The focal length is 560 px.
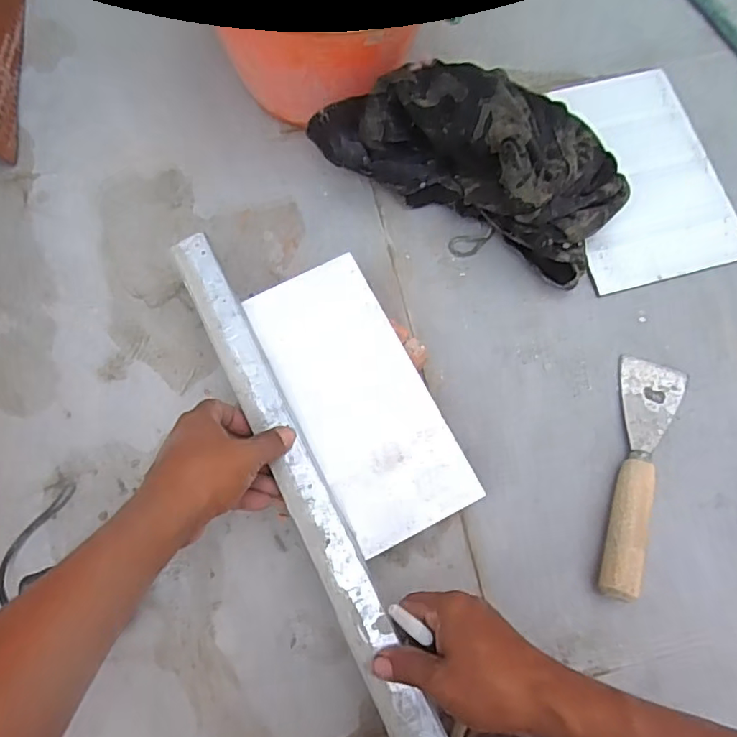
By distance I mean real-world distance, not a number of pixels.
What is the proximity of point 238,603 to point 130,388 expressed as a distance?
0.739ft

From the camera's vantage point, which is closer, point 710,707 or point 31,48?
point 710,707

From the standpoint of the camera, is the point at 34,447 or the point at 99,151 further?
the point at 99,151

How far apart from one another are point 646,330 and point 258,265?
0.404 m

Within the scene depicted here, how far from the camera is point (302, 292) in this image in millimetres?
504

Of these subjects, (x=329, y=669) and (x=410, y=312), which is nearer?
(x=329, y=669)

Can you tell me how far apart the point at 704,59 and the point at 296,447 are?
0.631 meters

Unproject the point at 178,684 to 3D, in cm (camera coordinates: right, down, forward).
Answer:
(-16.0, 26.6, 46.9)

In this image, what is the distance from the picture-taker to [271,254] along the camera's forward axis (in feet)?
1.908

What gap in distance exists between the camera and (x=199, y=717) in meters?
0.463

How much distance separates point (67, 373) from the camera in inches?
21.23

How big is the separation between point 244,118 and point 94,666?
540 mm

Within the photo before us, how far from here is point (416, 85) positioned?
1.629 feet

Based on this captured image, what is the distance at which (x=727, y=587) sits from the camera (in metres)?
0.493

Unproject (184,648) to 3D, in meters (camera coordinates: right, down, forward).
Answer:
(-0.157, 0.240, 0.477)

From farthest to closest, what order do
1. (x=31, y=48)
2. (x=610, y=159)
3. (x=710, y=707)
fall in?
(x=31, y=48) > (x=610, y=159) > (x=710, y=707)

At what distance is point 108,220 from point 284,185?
18.6cm

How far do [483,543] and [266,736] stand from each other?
0.241m

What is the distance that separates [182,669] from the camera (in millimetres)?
472

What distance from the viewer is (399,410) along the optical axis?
1.558ft

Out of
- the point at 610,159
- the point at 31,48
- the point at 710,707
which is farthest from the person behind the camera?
the point at 31,48

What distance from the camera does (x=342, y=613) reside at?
1.360ft

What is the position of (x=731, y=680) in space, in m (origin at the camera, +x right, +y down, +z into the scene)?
(0.312, 0.268, 0.477)
